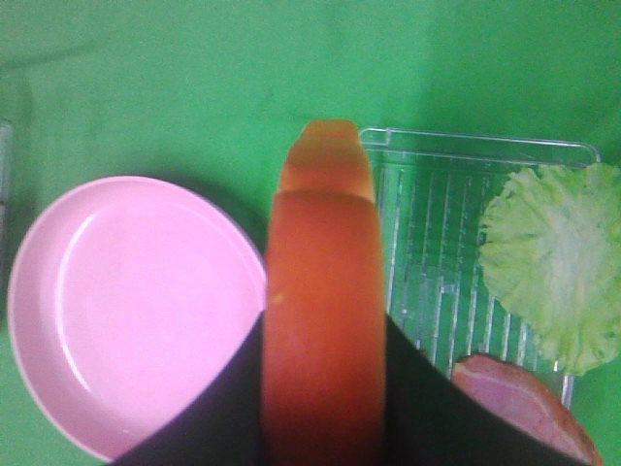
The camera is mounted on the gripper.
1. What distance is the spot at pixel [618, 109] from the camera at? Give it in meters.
0.298
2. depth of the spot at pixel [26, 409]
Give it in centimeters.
39.4
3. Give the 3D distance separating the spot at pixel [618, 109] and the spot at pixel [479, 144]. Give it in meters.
0.082
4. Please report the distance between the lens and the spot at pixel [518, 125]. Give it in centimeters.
31.0
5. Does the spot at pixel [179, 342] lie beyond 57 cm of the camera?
No.
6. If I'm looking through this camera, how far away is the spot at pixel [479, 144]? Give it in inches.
12.4
